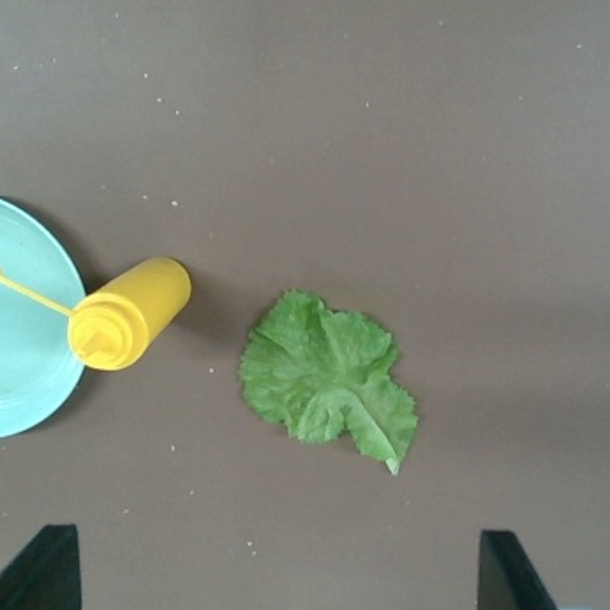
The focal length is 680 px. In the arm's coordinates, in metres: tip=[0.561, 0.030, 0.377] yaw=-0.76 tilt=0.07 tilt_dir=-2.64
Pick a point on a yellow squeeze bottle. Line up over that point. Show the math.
Yellow squeeze bottle: at (117, 321)
Spot straight below the gripper: (322, 287)
Offset right in the image ≈ -0.114 m
Offset up in the image ≈ 0.006 m, ignoring height (the point only appears below the landing spot because of the viewpoint)
Image right, in the arm's axes = (cos(yaw), sin(yaw)) = (cos(-0.76), sin(-0.76)) = (0.725, -0.689)
Image up, in the arm's axes = (-sin(yaw), cos(yaw)) = (0.689, 0.725)
Move = offset right * image right + offset up * image up = -0.114 * (0.725, -0.689) + 0.006 * (0.689, 0.725) = (-0.079, 0.083) m
New position = tip + move = (0.561, 0.030) + (-0.079, 0.083) = (0.482, 0.113) m
Length of the move = sqrt((-0.079)^2 + 0.083^2) = 0.115 m
Lined up already (within 0.02 m)? 0.115 >= 0.02, so no
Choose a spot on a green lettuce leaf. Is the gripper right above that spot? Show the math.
Green lettuce leaf: at (316, 364)
Spot straight below the gripper: (322, 287)
Offset right in the image ≈ -0.005 m
Offset up in the image ≈ -0.060 m
Image right, in the arm's axes = (cos(yaw), sin(yaw)) = (cos(-0.76), sin(-0.76)) = (0.725, -0.689)
Image up, in the arm's axes = (-sin(yaw), cos(yaw)) = (0.689, 0.725)
Move = offset right * image right + offset up * image up = -0.005 * (0.725, -0.689) + (-0.060) * (0.689, 0.725) = (-0.045, -0.040) m
New position = tip + move = (0.561, 0.030) + (-0.045, -0.040) = (0.516, -0.010) m
Length of the move = sqrt((-0.045)^2 + (-0.040)^2) = 0.060 m
Lined up (within 0.02 m)? 0.060 >= 0.02, so no
